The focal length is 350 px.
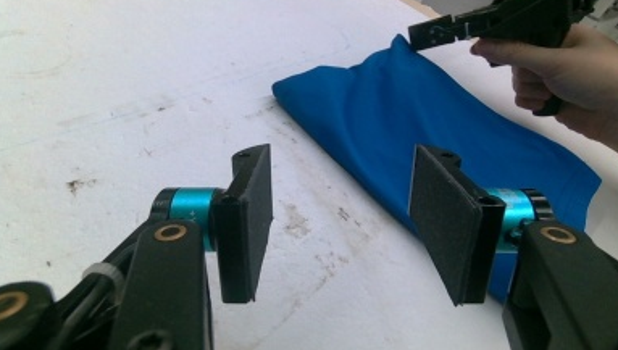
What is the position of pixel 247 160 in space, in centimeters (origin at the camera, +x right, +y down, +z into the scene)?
(-1.7, -0.4, 10.0)

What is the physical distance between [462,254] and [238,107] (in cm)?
20.7

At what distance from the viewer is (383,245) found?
0.673 feet

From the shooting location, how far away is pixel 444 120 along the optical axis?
30.0 centimetres

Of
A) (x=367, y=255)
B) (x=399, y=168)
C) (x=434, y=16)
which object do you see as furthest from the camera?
(x=434, y=16)

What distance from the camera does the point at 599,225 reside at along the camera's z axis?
274 millimetres

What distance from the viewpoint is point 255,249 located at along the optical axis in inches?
3.48

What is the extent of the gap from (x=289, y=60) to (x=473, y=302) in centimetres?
27.8

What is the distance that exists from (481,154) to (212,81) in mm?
225

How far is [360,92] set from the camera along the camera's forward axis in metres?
0.290

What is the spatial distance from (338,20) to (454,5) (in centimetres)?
267.0

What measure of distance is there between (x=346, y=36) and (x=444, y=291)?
0.294m

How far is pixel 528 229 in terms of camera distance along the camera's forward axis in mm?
71

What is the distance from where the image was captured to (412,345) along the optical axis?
0.169m

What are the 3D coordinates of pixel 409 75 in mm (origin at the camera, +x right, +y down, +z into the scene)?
(88, -88, 305)

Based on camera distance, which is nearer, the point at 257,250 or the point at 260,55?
the point at 257,250

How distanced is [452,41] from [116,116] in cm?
27.7

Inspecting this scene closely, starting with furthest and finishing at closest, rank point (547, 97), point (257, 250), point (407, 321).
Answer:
1. point (547, 97)
2. point (407, 321)
3. point (257, 250)

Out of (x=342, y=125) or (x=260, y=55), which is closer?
(x=342, y=125)

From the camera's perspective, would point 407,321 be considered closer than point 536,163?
Yes

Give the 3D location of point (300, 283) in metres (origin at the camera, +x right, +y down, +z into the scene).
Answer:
(-0.004, 0.054, 0.176)

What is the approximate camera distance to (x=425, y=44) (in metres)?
0.320

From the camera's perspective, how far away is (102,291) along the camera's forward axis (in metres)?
0.066
